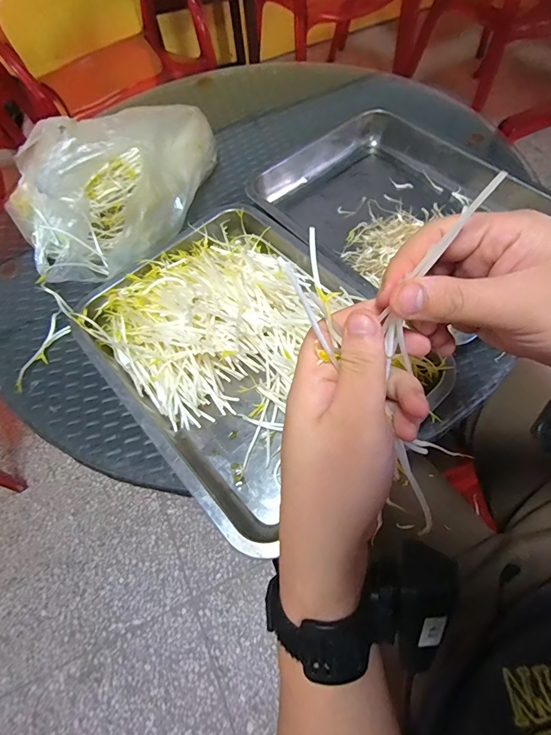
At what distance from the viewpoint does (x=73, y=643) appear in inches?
34.85

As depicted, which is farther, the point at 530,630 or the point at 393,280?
the point at 530,630

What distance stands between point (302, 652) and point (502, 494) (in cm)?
42.0

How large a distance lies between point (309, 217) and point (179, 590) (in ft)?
2.910

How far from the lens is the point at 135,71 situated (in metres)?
1.372

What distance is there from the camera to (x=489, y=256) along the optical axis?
191 mm

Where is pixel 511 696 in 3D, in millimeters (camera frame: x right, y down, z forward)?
(166, 232, 273)

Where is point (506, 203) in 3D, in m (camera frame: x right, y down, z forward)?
(0.284, -0.202, 0.476)

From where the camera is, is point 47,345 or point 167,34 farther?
point 167,34

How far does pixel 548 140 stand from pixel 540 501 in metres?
1.563

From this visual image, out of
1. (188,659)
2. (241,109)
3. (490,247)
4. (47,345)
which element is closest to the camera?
(490,247)

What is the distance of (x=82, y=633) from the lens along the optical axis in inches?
35.16

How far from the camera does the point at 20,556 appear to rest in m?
0.979

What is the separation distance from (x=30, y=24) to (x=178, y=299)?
176.5 centimetres

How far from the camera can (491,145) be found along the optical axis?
0.560 m

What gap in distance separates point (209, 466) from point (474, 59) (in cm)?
225.2

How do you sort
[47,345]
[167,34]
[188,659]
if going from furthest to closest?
[167,34] > [188,659] > [47,345]

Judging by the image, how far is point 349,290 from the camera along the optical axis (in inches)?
16.05

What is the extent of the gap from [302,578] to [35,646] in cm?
104.1

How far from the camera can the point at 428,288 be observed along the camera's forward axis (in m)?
0.189

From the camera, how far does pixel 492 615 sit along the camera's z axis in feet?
1.219

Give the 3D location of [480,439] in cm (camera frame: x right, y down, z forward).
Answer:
(29.2, 10.2, 55.1)

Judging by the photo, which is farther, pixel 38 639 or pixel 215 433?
pixel 38 639
